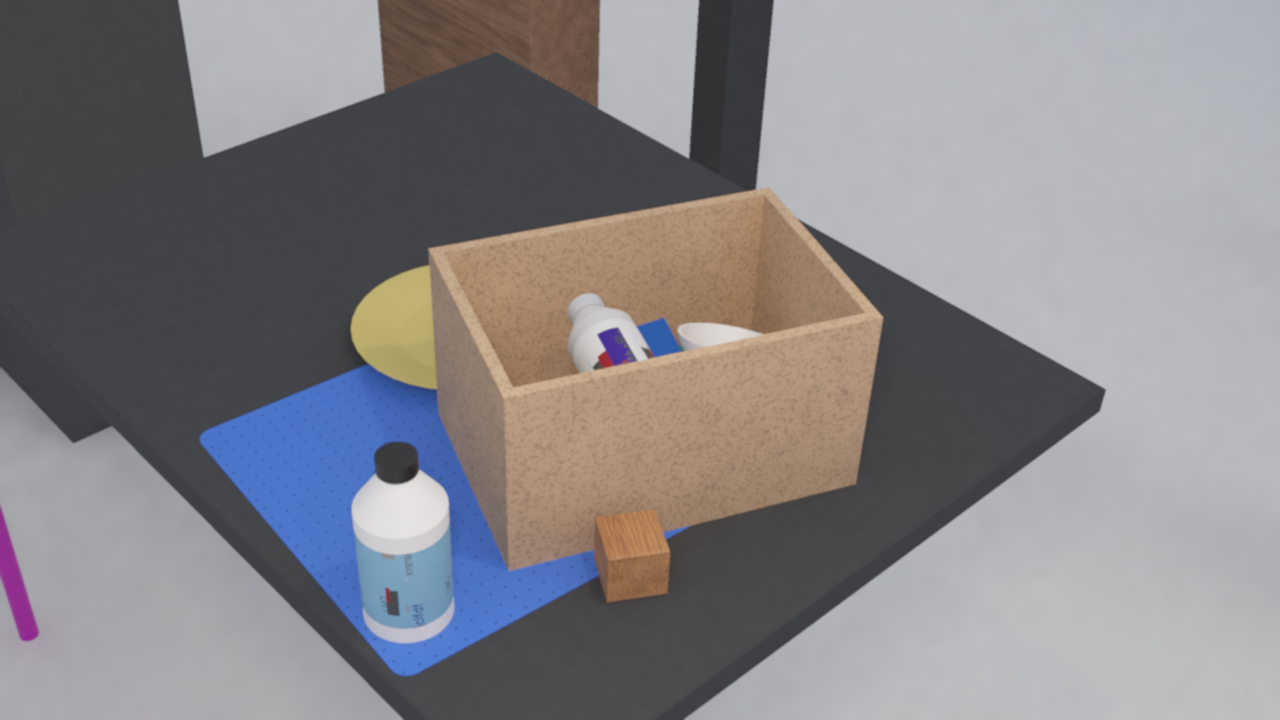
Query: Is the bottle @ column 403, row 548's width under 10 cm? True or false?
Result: true
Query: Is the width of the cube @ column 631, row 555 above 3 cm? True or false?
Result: true
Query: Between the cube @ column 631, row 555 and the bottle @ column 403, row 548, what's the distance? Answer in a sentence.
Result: The direct distance between the cube @ column 631, row 555 and the bottle @ column 403, row 548 works out to 17.2 cm.
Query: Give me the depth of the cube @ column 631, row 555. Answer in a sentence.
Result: From the lens, the cube @ column 631, row 555 is about 110.8 cm away.
